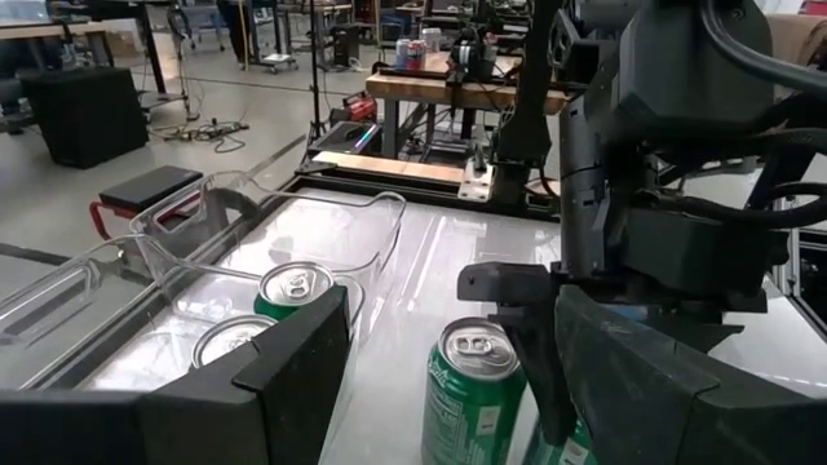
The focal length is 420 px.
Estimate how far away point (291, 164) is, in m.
3.06
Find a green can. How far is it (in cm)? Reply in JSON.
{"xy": [474, 388], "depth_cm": 24.7}
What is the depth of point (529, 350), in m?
0.23
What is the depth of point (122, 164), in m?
2.95
